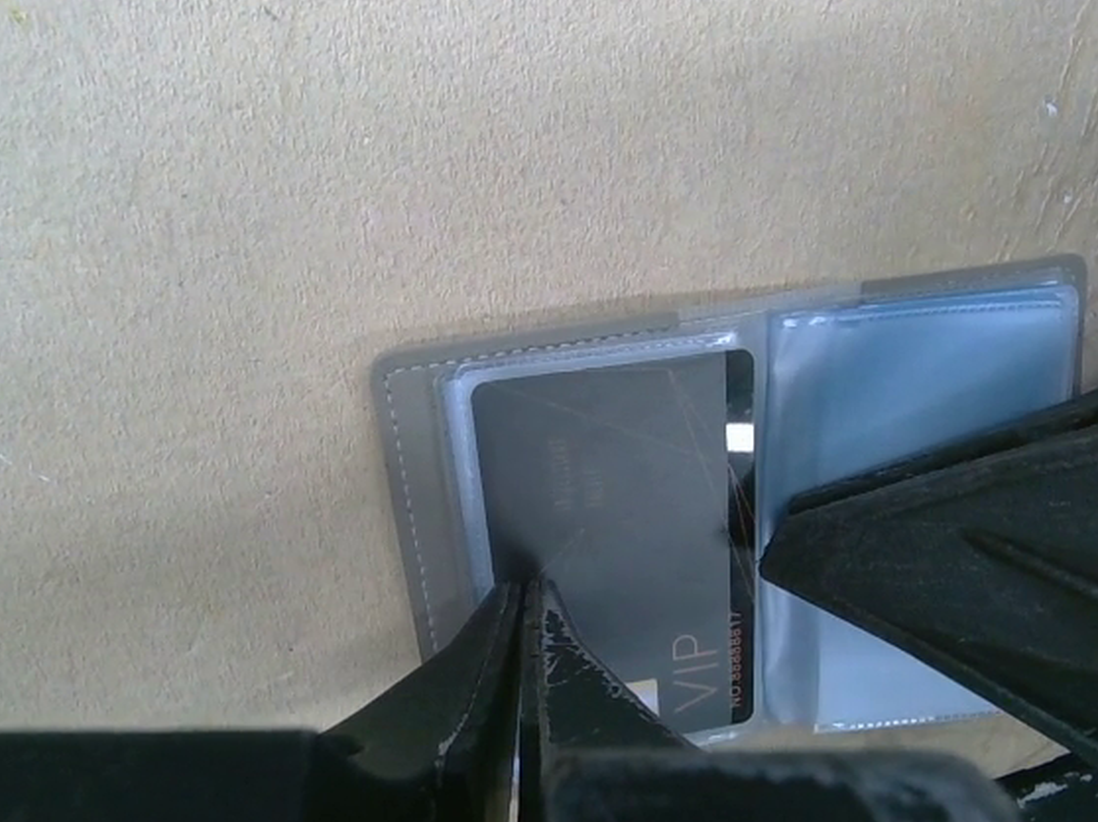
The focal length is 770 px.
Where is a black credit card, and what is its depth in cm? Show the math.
Pixel: (618, 470)
Edges: (492, 567), (754, 536)
Apparent size = sqrt((754 - 492)^2 + (567 - 536)^2) = 264 px
Physical size ≈ 5.6 cm
Depth = focal length * physical size / apparent size = 770 * 5.6 / 264 = 16.3 cm
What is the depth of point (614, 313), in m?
0.148
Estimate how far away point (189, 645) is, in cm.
14.6
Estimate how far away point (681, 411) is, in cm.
15.3
